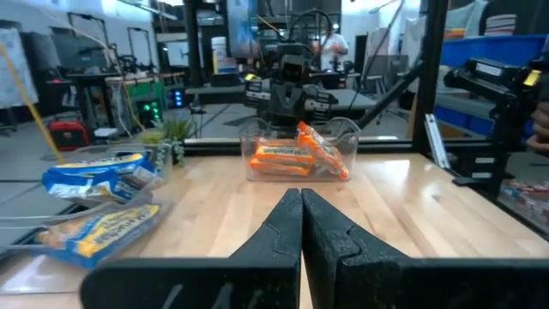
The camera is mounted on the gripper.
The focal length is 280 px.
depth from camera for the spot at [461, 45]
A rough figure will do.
88 inches
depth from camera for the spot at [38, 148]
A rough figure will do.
150 inches
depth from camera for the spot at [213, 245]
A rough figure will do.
15 inches
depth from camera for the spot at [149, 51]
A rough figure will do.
198 inches
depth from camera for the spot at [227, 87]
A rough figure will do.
45 inches
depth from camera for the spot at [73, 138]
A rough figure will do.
142 inches
